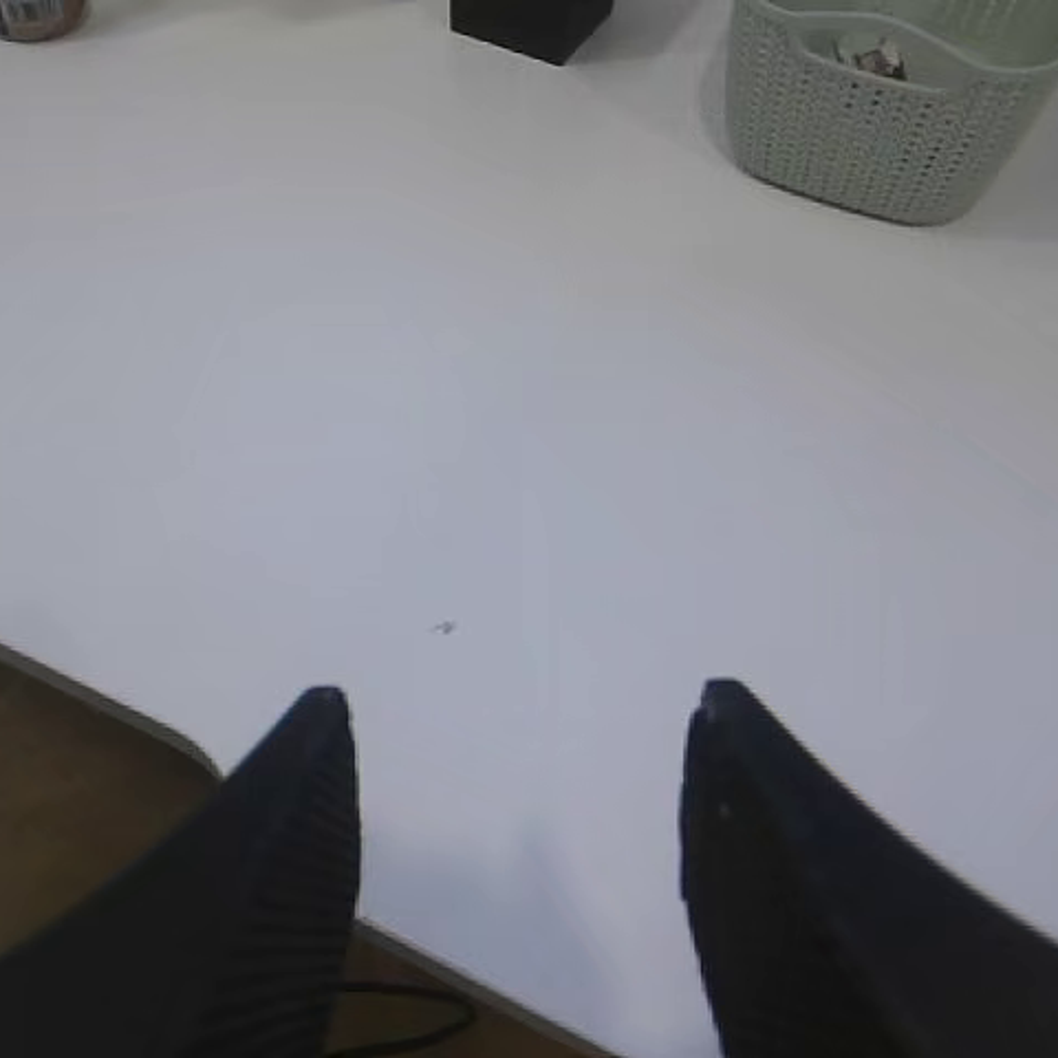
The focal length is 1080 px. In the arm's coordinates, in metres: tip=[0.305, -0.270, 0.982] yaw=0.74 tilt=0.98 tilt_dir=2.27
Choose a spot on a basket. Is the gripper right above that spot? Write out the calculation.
Basket: pixel (907, 153)
Spot straight below the gripper: (463, 985)
Offset right in the image ≈ 0.195 m
Offset up in the image ≈ 0.340 m
Image right, in the arm's axes = (cos(yaw), sin(yaw)) = (cos(0.74), sin(0.74)) = (0.738, 0.674)
Image up, in the arm's axes = (-sin(yaw), cos(yaw)) = (-0.674, 0.738)
Move = offset right × image right + offset up × image up = 0.195 × (0.738, 0.674) + 0.340 × (-0.674, 0.738) = (-0.085, 0.382) m
Target = tip + move = (0.305, -0.270) + (-0.085, 0.382) = (0.220, 0.112) m
Length of the move = √((-0.085)² + 0.382²) = 0.391 m
Lined up (within 0.02 m)? 0.391 ≥ 0.02, so no
